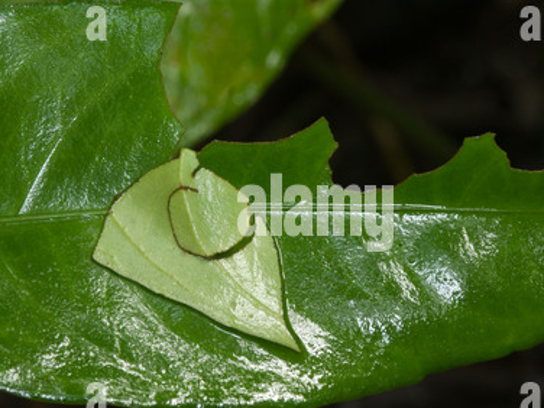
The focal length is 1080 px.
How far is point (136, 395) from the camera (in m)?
0.12
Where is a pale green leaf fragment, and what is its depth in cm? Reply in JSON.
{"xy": [185, 271], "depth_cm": 11.7}
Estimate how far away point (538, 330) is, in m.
0.12
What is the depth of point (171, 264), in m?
0.12
